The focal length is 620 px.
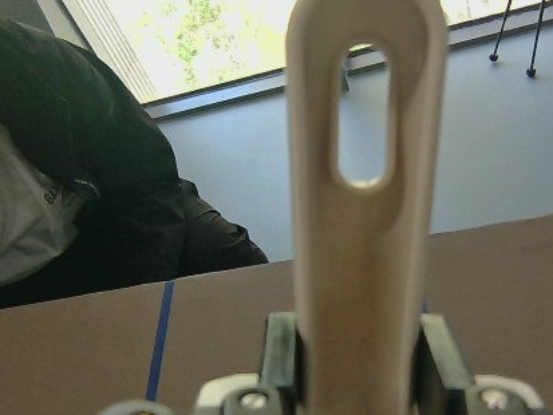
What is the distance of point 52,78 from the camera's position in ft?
2.697

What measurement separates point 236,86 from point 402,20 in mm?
2488

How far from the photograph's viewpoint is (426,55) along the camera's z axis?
0.113 meters

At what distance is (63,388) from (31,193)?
0.363 m

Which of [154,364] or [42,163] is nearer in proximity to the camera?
[154,364]

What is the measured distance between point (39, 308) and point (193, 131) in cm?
187.7

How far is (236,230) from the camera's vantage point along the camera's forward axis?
1015mm

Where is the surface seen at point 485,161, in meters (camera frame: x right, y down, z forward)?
(0.596, -0.132, 1.741)

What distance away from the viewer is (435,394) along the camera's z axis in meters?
0.124

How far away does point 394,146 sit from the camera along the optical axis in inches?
5.06

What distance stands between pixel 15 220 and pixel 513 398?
2.662 ft

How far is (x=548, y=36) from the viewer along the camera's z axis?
6.903 feet

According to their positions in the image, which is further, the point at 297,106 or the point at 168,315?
the point at 168,315

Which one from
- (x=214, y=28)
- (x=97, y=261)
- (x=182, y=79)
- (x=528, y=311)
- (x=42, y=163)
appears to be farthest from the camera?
(x=182, y=79)

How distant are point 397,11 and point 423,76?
0.013 meters

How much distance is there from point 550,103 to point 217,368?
164.2 centimetres

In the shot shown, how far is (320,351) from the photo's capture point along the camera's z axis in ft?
0.484

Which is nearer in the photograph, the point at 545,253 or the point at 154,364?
the point at 545,253

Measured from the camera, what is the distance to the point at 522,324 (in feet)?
1.506

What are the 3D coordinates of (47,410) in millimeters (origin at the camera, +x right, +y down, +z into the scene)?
(-195, 173, 537)

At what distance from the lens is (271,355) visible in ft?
0.430

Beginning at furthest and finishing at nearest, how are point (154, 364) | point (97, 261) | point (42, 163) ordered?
point (97, 261)
point (42, 163)
point (154, 364)

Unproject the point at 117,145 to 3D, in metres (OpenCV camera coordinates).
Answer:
(-0.222, -0.087, 0.880)
